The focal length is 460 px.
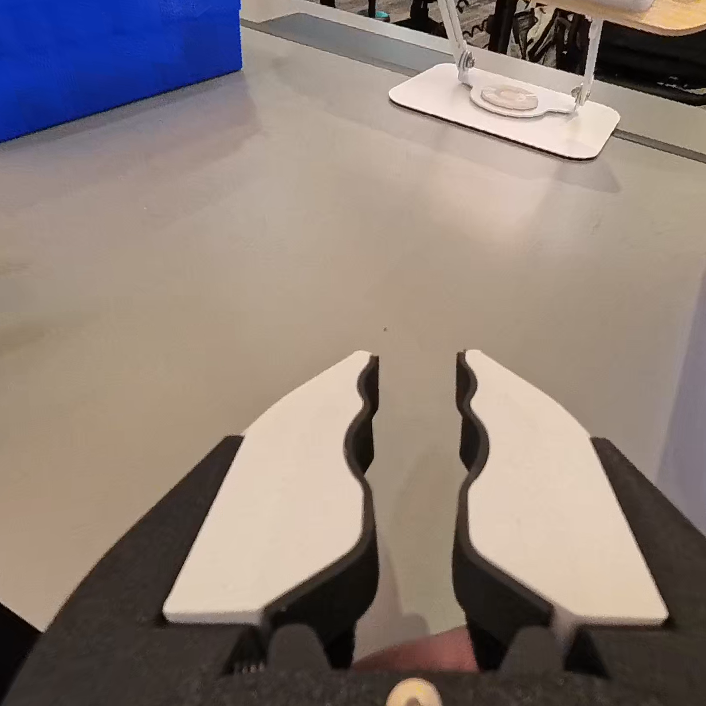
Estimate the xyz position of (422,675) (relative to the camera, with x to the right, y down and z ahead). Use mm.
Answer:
(8, 37, 49)

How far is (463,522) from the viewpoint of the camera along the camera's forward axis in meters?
0.07

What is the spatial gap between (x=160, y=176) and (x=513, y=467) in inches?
14.49

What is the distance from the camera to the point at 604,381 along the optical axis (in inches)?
9.17

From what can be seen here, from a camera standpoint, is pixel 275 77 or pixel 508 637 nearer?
pixel 508 637

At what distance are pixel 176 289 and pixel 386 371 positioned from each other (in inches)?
5.17

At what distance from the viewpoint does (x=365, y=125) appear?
456 millimetres

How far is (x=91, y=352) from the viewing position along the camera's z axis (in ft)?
0.81

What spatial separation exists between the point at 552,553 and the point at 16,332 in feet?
0.90

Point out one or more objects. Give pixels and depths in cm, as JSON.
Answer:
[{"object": "white stand", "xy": [504, 109], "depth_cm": 48.2}, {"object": "blue bin", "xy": [48, 19], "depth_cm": 38.3}]

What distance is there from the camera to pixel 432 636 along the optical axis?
151 millimetres

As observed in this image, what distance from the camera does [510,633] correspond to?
65mm

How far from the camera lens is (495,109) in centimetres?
48.2

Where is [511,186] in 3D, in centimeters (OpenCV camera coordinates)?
(13.6, -13.8, 38.4)

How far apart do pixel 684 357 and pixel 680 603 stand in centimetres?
24.6

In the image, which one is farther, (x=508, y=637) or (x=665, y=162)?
(x=665, y=162)

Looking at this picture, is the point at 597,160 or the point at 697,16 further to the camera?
the point at 597,160

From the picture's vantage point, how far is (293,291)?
284 millimetres
